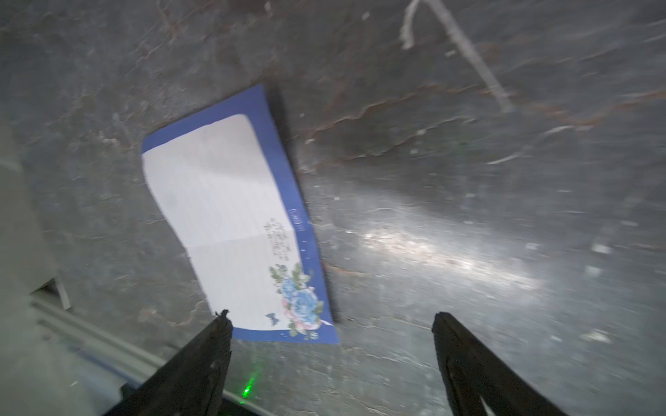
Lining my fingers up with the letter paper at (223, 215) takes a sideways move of 8.0 centimeters to the left.
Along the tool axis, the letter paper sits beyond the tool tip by 8.7 centimeters.
